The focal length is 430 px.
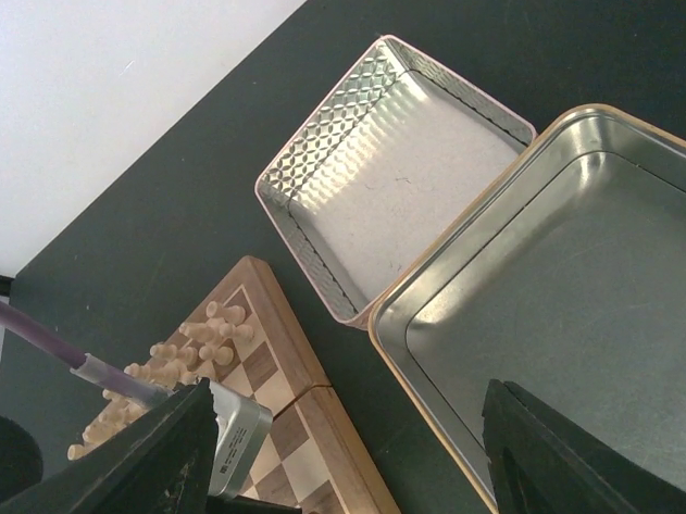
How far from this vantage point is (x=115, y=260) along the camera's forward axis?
579 mm

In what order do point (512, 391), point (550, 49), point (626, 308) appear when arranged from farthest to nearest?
point (550, 49)
point (626, 308)
point (512, 391)

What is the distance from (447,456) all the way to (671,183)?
7.96 inches

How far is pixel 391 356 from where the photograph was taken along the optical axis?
0.836 feet

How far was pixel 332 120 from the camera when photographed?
37.2cm

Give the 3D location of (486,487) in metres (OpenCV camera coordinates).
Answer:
(0.068, 0.109, 0.201)

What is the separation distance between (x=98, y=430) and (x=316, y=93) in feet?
1.296

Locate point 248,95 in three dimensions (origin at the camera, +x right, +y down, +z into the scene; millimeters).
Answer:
(-115, -197, 514)

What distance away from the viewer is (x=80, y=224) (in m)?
0.683

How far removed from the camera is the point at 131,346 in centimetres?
49.6

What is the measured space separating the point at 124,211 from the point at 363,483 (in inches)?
20.39

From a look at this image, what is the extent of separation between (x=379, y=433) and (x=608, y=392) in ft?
0.471

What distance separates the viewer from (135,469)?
0.198 feet

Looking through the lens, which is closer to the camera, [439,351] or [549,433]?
[549,433]

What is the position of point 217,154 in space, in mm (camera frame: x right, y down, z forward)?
(-151, -123, 511)

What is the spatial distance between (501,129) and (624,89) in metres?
0.076

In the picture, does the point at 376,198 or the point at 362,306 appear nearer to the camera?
the point at 362,306

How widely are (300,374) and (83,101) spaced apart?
0.515 m

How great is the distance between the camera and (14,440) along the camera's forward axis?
124 mm

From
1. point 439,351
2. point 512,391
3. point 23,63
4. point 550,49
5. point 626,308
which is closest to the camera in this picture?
point 512,391

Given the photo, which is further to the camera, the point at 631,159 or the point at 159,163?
the point at 159,163

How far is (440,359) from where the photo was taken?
28.4 cm

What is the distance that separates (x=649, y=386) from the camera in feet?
0.725
